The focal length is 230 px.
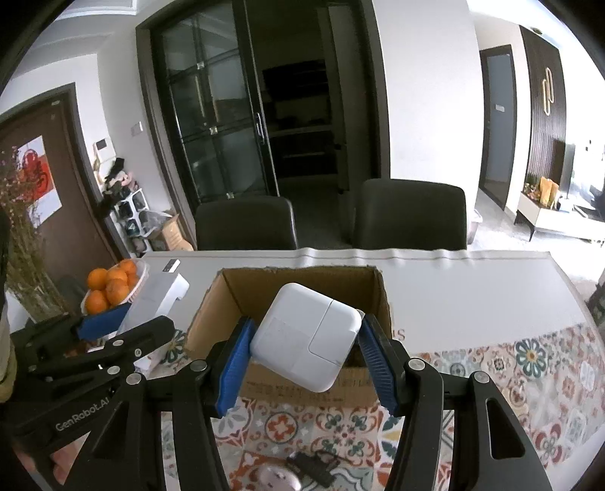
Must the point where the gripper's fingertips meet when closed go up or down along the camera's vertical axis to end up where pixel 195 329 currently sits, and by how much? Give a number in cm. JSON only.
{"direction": "down", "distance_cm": 5.1}

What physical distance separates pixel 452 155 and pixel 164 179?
1.989 metres

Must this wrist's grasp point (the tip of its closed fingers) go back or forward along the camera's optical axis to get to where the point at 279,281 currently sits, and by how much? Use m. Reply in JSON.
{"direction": "forward", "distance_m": 0.209}

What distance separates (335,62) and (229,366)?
1613 mm

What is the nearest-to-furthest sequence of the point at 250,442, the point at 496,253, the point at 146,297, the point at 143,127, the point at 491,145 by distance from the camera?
the point at 146,297 < the point at 250,442 < the point at 496,253 < the point at 143,127 < the point at 491,145

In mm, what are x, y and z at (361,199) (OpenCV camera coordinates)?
(180, -198, 731)

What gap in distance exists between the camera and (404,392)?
0.064 metres

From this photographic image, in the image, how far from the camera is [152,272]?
2.120ft

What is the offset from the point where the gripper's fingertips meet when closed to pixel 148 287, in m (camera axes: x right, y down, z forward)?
(-0.123, -0.016, 0.020)

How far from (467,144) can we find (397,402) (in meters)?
1.489

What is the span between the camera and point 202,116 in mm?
1267

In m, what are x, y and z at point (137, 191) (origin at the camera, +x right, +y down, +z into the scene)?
(-1.386, -0.565, 1.481)

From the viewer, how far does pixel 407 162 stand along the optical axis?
45.63 inches

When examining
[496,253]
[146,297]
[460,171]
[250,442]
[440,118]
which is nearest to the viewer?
[146,297]

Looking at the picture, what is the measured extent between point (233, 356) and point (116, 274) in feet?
1.970

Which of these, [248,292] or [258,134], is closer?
[248,292]

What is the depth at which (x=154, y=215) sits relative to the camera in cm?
154.1

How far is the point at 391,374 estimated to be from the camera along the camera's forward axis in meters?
0.072

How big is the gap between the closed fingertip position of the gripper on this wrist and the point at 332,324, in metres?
0.030

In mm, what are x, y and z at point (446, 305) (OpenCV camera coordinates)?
(285, 92, 406)

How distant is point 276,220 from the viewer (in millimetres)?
659

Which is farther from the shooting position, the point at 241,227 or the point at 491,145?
the point at 491,145

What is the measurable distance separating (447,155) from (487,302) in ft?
3.521

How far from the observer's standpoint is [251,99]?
3.773 feet

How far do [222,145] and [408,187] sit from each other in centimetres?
128.1

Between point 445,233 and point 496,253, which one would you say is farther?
point 445,233

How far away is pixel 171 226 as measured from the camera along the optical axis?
5.313 ft
